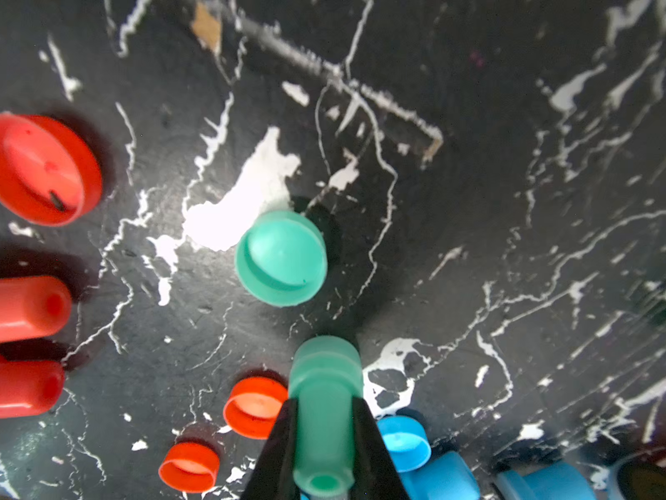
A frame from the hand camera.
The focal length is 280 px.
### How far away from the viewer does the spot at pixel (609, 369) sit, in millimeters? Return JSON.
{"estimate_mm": 111}

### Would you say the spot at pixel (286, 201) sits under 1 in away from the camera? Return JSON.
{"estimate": false}

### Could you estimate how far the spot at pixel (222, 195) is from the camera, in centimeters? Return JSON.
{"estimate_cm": 7.8}

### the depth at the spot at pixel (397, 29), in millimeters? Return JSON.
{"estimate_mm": 61}

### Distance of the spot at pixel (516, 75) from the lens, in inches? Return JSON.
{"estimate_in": 2.5}

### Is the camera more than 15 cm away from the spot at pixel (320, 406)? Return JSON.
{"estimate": false}

